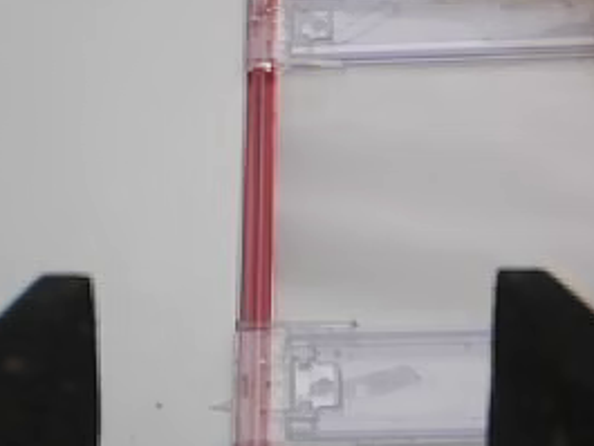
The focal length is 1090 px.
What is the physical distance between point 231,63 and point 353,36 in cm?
4.6

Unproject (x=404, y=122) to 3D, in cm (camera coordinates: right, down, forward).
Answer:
(3.8, -3.5, 38.1)

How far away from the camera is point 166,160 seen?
0.38m

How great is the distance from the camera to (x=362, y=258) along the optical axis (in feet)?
1.18

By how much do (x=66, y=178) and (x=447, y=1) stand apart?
0.504 ft

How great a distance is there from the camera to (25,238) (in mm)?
370

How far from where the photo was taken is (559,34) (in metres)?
0.39

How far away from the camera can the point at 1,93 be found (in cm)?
39.8

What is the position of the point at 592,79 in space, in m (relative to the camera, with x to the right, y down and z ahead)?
(0.104, -0.050, 0.385)

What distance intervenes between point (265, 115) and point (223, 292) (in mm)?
68

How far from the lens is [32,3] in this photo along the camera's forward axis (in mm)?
416

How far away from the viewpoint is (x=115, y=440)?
0.34 meters

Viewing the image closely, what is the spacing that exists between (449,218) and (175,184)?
0.305 feet

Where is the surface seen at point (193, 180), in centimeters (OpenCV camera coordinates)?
(-3.5, -1.5, 37.6)

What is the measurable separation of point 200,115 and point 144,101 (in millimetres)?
22

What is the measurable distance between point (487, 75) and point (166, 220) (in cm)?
12.4

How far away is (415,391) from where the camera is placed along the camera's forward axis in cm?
33.9

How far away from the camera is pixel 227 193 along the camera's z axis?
37.3cm
